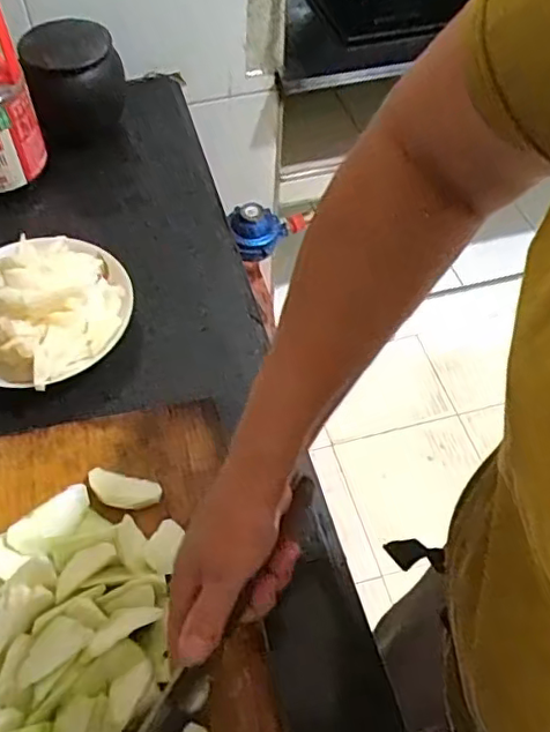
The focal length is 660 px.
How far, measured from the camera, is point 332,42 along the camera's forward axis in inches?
40.56

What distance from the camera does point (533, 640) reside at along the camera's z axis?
0.278 m

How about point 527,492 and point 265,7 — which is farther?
point 265,7

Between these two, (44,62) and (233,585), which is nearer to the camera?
(233,585)

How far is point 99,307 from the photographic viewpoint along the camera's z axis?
0.627 meters

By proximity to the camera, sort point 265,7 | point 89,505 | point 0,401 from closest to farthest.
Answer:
point 89,505
point 0,401
point 265,7

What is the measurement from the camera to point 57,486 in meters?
0.541

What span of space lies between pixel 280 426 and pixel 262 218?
559 millimetres

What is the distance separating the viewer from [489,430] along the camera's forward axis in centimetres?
145.1

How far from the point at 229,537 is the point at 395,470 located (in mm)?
1091

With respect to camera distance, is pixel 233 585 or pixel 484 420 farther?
pixel 484 420

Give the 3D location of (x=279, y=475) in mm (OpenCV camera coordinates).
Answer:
(2, 64, 385)

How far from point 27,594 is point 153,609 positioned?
0.286ft

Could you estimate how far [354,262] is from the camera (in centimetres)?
37.9

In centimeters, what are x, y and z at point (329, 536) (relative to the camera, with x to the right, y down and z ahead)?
(4.4, 13.9, 53.9)

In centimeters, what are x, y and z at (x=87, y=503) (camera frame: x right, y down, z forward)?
(-14.9, 10.9, 51.5)

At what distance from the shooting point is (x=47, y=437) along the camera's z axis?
1.840ft

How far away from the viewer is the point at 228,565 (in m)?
0.378

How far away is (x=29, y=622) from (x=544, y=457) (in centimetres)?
36.7

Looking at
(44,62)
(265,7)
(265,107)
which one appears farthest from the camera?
(265,107)

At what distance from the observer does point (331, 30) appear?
40.04 inches

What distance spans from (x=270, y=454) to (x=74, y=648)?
0.197 metres

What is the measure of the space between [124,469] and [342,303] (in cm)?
26.3
